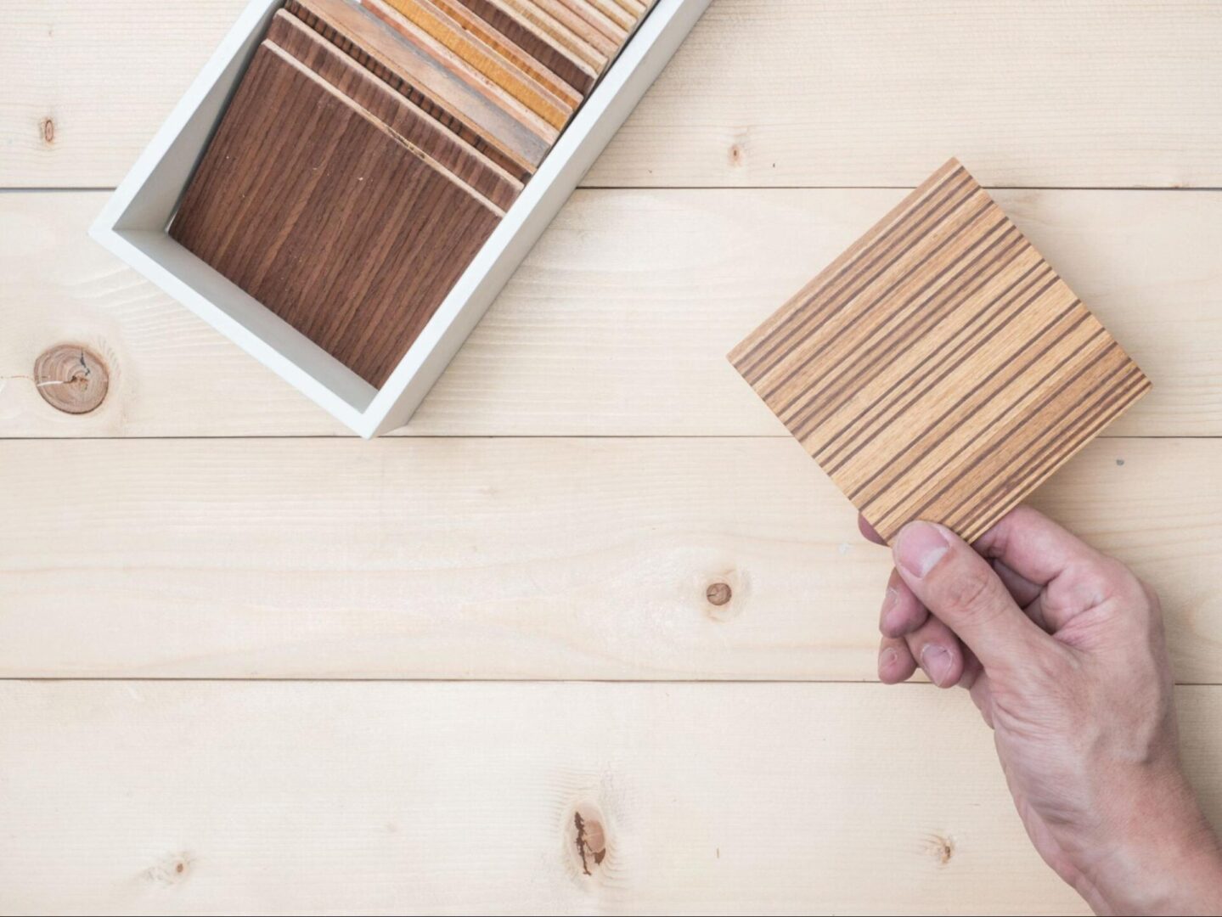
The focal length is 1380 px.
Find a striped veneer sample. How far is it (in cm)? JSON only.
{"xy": [938, 365], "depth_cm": 45.0}
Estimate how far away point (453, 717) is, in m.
0.509
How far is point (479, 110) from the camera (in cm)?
43.8
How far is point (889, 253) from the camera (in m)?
0.454
